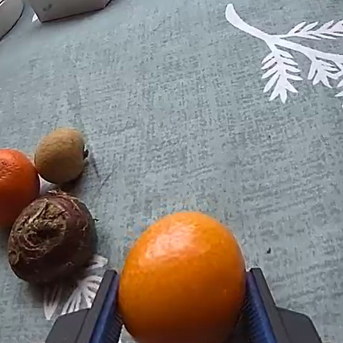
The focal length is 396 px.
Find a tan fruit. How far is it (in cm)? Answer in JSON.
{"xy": [60, 156], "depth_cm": 18.7}
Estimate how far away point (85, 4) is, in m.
0.343
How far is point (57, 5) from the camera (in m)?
0.354
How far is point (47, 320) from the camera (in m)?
0.148
